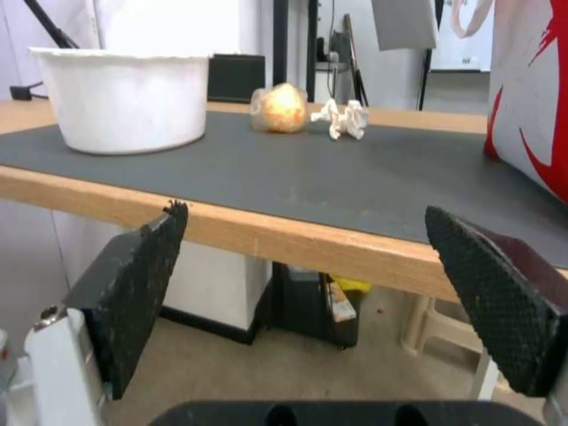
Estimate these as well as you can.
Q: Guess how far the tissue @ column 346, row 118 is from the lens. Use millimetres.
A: 472 mm
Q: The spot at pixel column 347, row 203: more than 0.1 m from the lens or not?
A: Yes
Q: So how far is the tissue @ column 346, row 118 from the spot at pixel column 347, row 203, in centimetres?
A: 23.5 cm
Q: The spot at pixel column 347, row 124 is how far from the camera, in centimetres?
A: 47.1 cm
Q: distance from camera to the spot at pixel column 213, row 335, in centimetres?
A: 125.7 cm
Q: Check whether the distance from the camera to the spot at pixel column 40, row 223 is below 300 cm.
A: Yes
